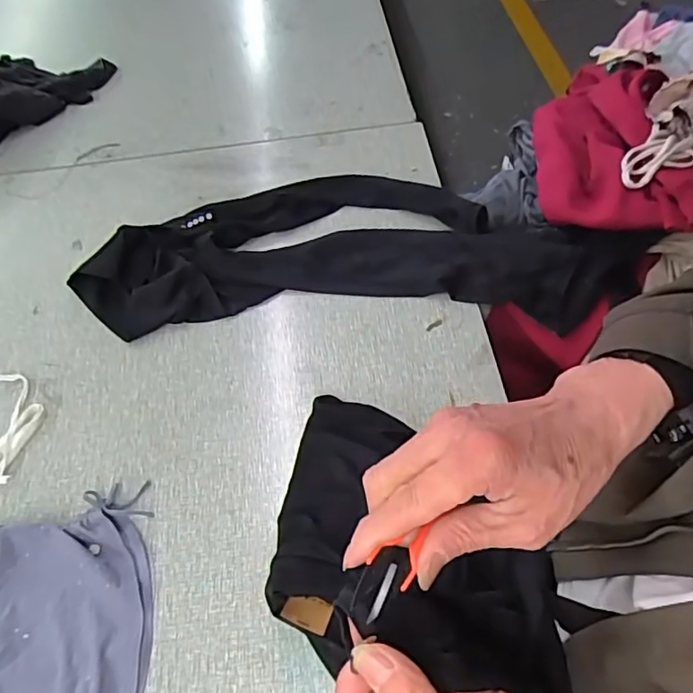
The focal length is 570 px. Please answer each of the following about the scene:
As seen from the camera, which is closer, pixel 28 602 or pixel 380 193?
pixel 28 602

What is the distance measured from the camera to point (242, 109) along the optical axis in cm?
98.4

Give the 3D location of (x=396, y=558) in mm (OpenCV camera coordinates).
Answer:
(26, 113, 302)

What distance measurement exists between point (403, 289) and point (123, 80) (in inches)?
28.36

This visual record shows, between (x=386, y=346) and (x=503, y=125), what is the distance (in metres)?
1.653

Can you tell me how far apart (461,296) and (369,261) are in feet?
0.432

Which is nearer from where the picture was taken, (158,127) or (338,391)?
(338,391)

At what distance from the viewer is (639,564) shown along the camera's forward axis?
0.321m

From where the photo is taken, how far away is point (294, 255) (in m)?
0.775

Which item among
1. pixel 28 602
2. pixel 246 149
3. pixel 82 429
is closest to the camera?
pixel 28 602

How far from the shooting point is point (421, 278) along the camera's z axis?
73.0 centimetres

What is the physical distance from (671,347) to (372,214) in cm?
54.5

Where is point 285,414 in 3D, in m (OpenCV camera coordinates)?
(-0.071, 0.078, 0.657)

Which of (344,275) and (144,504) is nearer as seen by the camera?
(144,504)

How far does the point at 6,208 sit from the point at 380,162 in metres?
0.582

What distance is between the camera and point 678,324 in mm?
328

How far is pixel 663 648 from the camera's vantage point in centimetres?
26.0

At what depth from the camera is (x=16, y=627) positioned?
1.797 feet

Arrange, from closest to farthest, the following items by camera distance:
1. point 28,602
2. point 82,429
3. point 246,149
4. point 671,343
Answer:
point 671,343
point 28,602
point 82,429
point 246,149

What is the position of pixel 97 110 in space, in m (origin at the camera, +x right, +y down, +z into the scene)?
(-0.447, -0.422, 1.013)

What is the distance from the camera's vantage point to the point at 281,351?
27.82 inches

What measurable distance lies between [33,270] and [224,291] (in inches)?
11.37

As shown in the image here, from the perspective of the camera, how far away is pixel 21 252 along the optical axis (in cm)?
82.4
